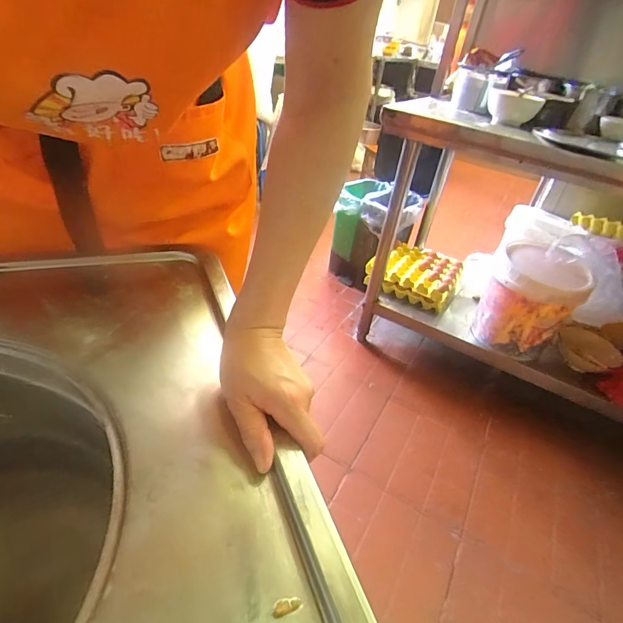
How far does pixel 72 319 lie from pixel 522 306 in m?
0.969

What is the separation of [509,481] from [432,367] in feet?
1.369

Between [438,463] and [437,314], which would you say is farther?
[437,314]

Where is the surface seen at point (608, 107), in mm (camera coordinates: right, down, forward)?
(740, -507, 967)

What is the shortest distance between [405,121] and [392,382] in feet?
2.488

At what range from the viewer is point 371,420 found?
1184 mm

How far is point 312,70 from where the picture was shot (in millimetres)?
289

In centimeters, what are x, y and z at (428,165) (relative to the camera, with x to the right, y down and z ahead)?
(45.6, -57.1, 152.3)

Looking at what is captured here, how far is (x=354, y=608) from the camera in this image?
22.1cm

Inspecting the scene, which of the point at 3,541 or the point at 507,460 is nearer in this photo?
the point at 3,541

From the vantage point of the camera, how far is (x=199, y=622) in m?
0.214

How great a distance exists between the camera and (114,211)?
17.52 inches

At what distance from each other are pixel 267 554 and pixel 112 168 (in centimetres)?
38.3

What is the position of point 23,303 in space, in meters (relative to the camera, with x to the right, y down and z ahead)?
(-0.296, -0.009, 0.401)

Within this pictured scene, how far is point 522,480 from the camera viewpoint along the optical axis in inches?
40.73

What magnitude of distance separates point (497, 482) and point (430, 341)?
1.642ft

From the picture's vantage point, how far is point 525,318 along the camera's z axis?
1.052 metres

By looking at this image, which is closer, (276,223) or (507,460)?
(276,223)

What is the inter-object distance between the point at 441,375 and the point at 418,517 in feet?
1.674

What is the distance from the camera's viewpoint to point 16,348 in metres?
0.357

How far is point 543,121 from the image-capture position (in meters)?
1.078

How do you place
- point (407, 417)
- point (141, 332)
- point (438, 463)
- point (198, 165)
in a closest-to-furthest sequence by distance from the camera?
1. point (141, 332)
2. point (198, 165)
3. point (438, 463)
4. point (407, 417)

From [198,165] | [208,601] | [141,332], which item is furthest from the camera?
[198,165]
